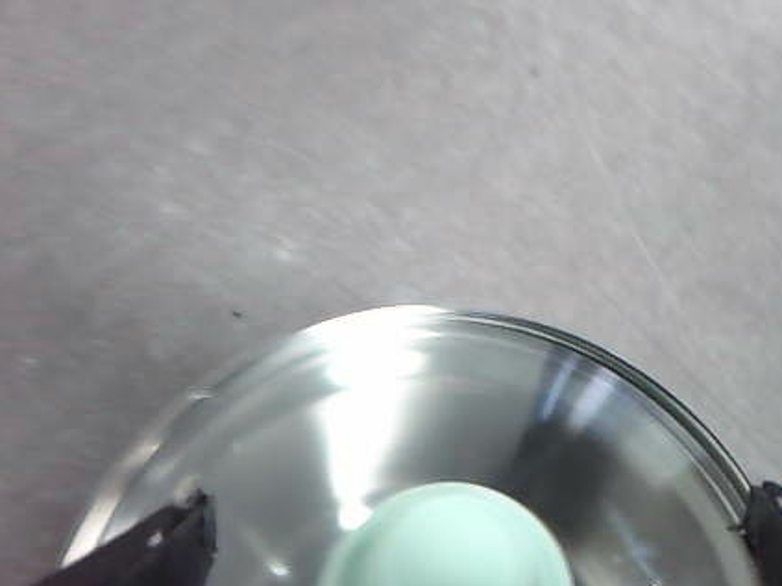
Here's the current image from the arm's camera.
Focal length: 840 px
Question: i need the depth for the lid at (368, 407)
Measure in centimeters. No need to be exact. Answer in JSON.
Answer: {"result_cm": 21}

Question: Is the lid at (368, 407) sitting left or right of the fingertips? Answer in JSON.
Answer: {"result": "left"}

